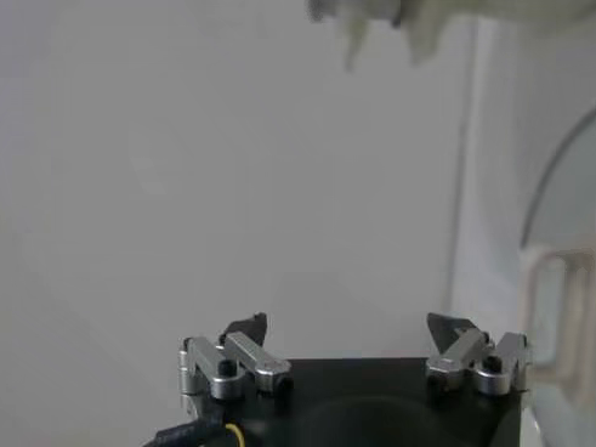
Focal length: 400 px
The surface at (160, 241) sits 0.674m from the camera.
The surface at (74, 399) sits 0.736m from the camera.
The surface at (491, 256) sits 0.477m from the camera.
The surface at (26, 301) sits 0.712m from the camera.
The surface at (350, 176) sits 0.626m from the camera.
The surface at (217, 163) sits 0.644m from the camera.
